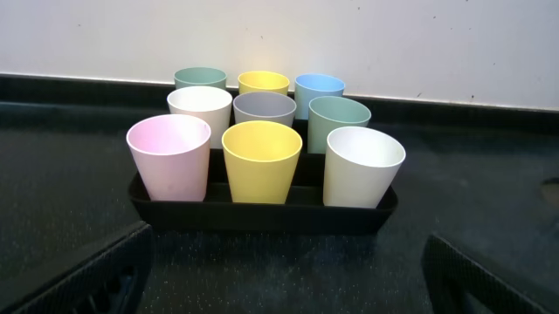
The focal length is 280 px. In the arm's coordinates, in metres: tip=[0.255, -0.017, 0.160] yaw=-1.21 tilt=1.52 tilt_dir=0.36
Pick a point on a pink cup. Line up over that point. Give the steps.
Pink cup: at (169, 155)
Going straight down, the gripper lands: below the image
Offset right in the image ≈ -0.093 m
Offset up in the image ≈ 0.134 m
Image right, in the arm's axes = (cos(yaw), sin(yaw)) = (cos(-1.21), sin(-1.21)) = (0.353, -0.936)
Image up, in the arm's axes = (-sin(yaw), cos(yaw)) = (0.936, 0.353)
Move = offset right * image right + offset up * image up = -0.093 * (0.353, -0.936) + 0.134 * (0.936, 0.353) = (0.093, 0.134) m
Target = tip + move = (0.255, -0.017) + (0.093, 0.134) = (0.348, 0.117) m
Distance to move = sqrt(0.093^2 + 0.134^2) = 0.163 m
Lined up already (within 0.02 m)? 0.163 >= 0.02, so no
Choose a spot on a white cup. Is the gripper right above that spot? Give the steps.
White cup: at (361, 166)
Going straight down, the gripper lands: below the image
Offset right in the image ≈ 0.069 m
Offset up in the image ≈ 0.146 m
Image right, in the arm's axes = (cos(yaw), sin(yaw)) = (cos(-1.21), sin(-1.21)) = (0.353, -0.936)
Image up, in the arm's axes = (-sin(yaw), cos(yaw)) = (0.936, 0.353)
Move = offset right * image right + offset up * image up = 0.069 * (0.353, -0.936) + 0.146 * (0.936, 0.353) = (0.161, -0.013) m
Target = tip + move = (0.255, -0.017) + (0.161, -0.013) = (0.416, -0.030) m
Distance to move = sqrt(0.161^2 + (-0.013)^2) = 0.162 m
Lined up (within 0.02 m)? 0.162 >= 0.02, so no
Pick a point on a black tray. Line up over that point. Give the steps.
Black tray: at (262, 216)
Going straight down, the gripper lands: below the image
Offset right in the image ≈ -0.011 m
Offset up in the image ≈ 0.139 m
Image right, in the arm's axes = (cos(yaw), sin(yaw)) = (cos(-1.21), sin(-1.21)) = (0.353, -0.936)
Image up, in the arm's axes = (-sin(yaw), cos(yaw)) = (0.936, 0.353)
Move = offset right * image right + offset up * image up = -0.011 * (0.353, -0.936) + 0.139 * (0.936, 0.353) = (0.126, 0.059) m
Target = tip + move = (0.255, -0.017) + (0.126, 0.059) = (0.381, 0.042) m
Distance to move = sqrt(0.126^2 + 0.059^2) = 0.139 m
Lined up already (within 0.02 m)? 0.139 >= 0.02, so no
